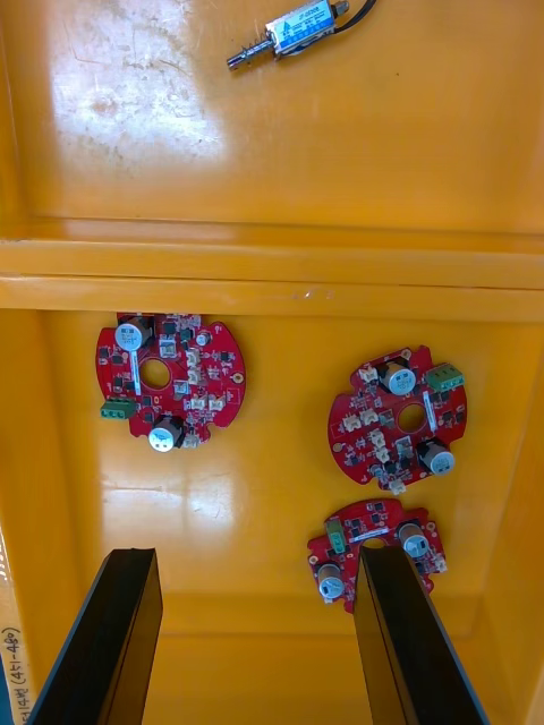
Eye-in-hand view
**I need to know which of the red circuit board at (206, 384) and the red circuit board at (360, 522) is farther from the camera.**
red circuit board at (360, 522)

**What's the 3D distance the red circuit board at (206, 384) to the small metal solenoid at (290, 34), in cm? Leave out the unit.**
18.0

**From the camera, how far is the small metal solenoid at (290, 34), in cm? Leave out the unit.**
20.3

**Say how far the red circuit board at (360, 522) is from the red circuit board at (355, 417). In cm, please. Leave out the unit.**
8.5

